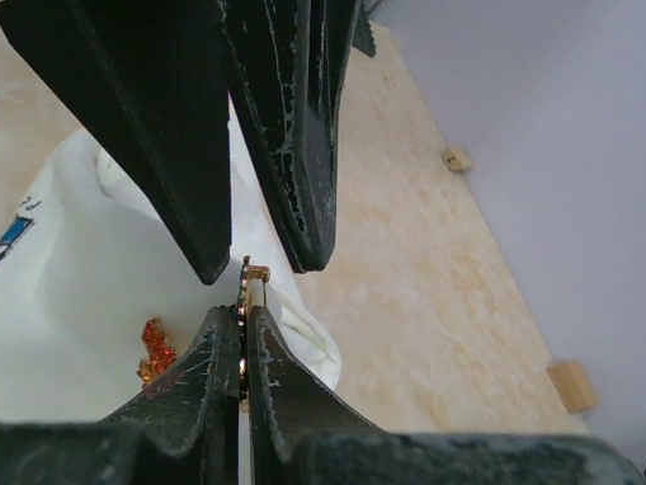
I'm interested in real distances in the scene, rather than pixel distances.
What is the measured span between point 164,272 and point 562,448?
0.828ft

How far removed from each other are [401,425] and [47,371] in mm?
275

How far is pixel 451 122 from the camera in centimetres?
77.9

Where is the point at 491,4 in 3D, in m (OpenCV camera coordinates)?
(0.218, -0.311, 0.746)

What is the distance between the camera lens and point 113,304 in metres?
0.273

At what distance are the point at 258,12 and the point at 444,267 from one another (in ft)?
1.729

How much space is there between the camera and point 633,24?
0.628m

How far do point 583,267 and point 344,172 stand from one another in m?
0.296

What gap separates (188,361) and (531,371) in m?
0.577

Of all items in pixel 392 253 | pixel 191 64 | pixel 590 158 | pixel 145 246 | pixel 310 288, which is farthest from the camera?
pixel 590 158

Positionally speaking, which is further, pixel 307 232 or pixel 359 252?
pixel 359 252

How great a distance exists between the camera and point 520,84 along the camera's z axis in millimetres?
712

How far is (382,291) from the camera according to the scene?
0.507m

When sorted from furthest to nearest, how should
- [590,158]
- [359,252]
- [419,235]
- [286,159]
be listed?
1. [590,158]
2. [419,235]
3. [359,252]
4. [286,159]

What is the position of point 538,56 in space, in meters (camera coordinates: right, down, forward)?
(0.259, -0.226, 0.699)

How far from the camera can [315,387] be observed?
0.303 feet

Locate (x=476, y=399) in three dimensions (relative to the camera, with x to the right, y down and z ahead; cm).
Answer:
(13.8, 14.3, 51.9)

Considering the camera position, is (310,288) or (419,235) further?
(419,235)

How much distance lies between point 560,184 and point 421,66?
0.895 feet

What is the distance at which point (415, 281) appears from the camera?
55.3 cm

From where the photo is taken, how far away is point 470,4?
2.526 feet

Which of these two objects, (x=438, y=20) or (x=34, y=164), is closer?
(x=34, y=164)

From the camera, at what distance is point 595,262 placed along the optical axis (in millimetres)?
639
